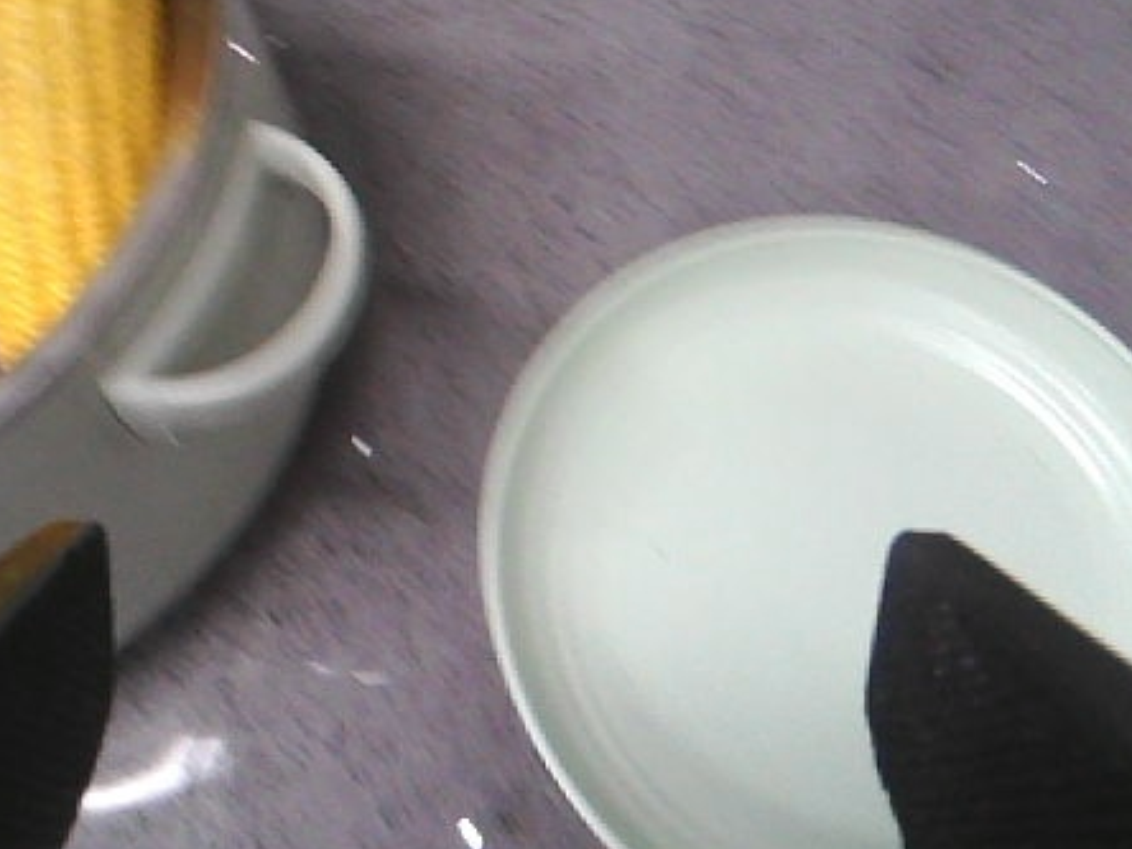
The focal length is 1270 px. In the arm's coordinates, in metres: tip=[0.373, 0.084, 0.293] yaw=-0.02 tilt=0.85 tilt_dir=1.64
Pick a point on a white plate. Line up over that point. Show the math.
White plate: at (773, 396)
Spot straight below the gripper: (578, 838)
Error right in the image ≈ 0.059 m
Error up in the image ≈ 0.117 m
Image right, in the arm's axes = (cos(yaw), sin(yaw)) = (cos(-0.02), sin(-0.02)) = (1.000, -0.020)
Image up, in the arm's axes = (-sin(yaw), cos(yaw)) = (0.020, 1.000)
Move = error right × image right + error up × image up = 0.059 × (1.000, -0.020) + 0.117 × (0.020, 1.000) = (0.061, 0.116) m
Goal = tip + move = (0.373, 0.084) + (0.061, 0.116) = (0.434, 0.200) m
Distance to move = √(0.061² + 0.116²) = 0.131 m
Lined up already (within 0.02 m)? 0.131 ≥ 0.02, so no
